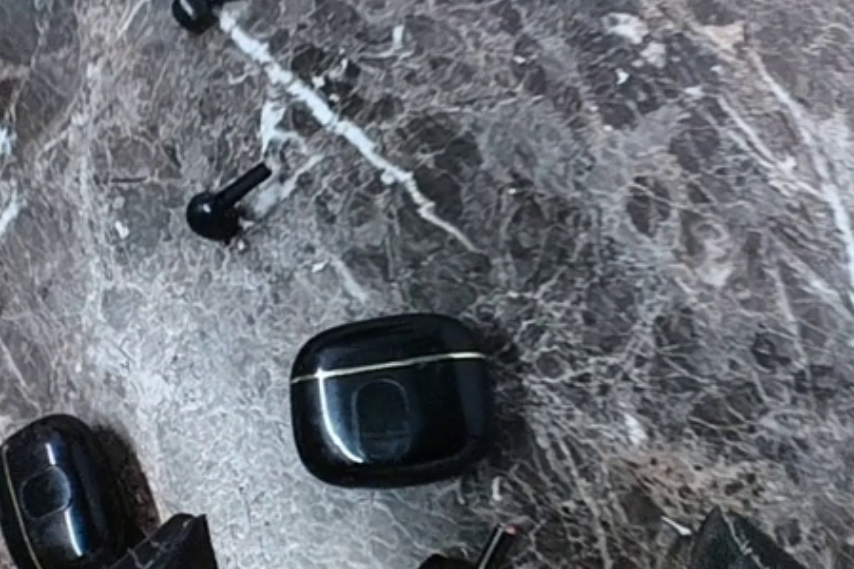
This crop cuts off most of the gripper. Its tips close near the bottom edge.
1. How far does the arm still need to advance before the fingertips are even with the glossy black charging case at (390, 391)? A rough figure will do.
0.06 m.
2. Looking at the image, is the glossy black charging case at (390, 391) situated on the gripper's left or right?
Left.
